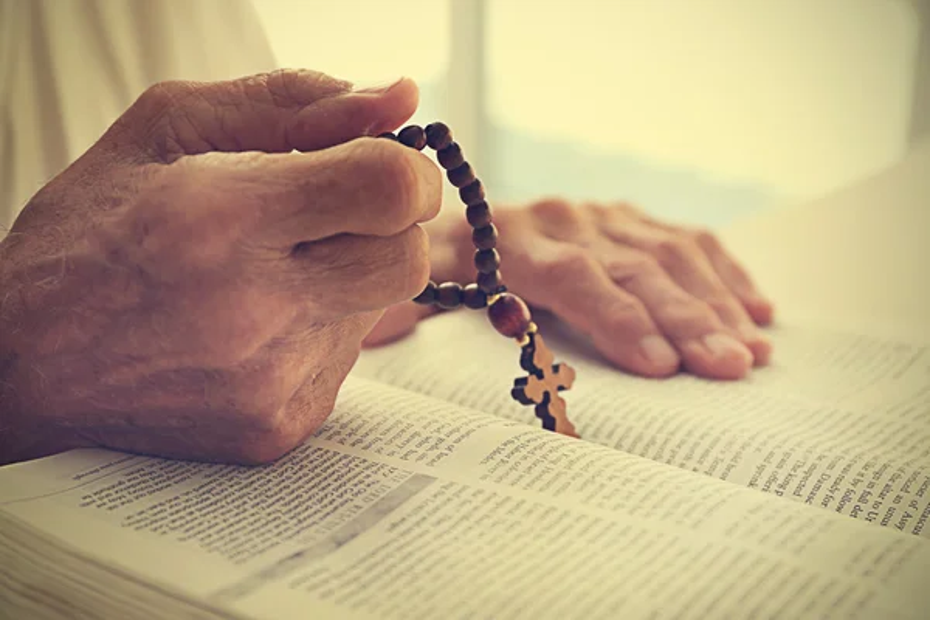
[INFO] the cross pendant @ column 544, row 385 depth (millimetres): 381
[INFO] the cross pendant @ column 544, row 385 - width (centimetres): 2
